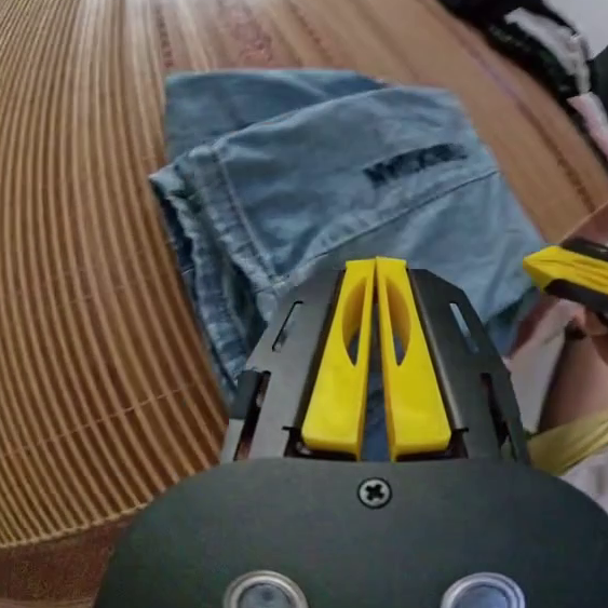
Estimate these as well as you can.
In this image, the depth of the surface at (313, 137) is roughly 22.9 centimeters.
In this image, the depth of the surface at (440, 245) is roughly 24.5 centimeters.
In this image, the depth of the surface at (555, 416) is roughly 44.5 centimeters.
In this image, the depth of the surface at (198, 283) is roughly 19.7 centimeters.
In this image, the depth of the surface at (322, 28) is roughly 36.0 centimeters.
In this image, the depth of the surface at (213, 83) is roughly 22.1 centimeters.
